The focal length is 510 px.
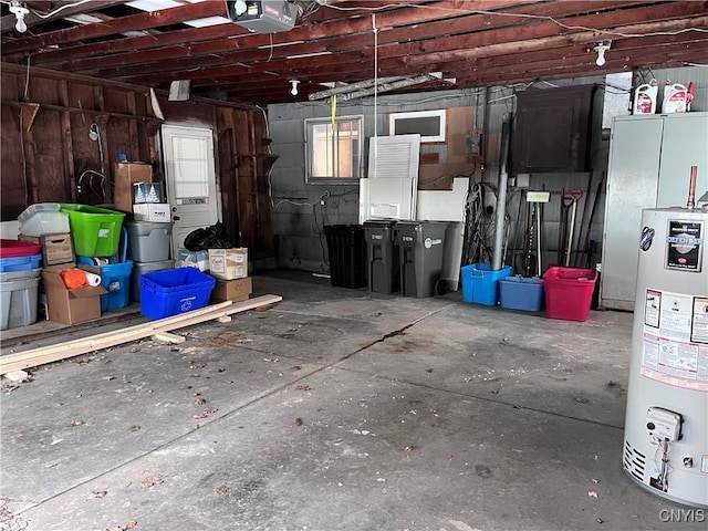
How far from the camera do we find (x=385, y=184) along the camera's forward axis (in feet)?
22.5

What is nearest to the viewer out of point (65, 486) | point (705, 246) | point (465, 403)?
point (705, 246)

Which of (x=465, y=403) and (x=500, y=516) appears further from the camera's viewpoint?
(x=465, y=403)

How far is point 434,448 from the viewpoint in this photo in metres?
2.61

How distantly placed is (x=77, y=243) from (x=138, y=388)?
7.81ft

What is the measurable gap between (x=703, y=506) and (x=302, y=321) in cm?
357

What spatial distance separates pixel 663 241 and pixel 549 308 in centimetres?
316

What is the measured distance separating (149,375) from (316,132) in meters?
4.98

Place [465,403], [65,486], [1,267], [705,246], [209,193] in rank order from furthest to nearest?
1. [209,193]
2. [1,267]
3. [465,403]
4. [65,486]
5. [705,246]

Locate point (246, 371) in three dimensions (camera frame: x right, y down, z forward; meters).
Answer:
(-0.79, 0.77, 3.71)

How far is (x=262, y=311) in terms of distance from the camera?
547 cm

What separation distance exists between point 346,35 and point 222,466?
3420 mm

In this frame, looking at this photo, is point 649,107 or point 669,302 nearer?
point 669,302

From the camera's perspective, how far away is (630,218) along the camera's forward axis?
5.12 metres

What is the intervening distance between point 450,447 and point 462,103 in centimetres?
492

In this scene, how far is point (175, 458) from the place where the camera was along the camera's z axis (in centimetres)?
253

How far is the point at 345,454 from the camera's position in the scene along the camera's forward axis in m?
2.56

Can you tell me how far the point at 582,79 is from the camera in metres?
5.68

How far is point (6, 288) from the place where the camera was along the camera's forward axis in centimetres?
450

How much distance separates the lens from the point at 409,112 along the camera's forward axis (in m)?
6.79

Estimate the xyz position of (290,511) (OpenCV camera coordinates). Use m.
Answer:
(-0.26, 1.02, 2.11)

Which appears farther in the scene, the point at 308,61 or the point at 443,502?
the point at 308,61

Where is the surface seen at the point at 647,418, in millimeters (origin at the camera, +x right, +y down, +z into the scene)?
(1241, 647, 2143)
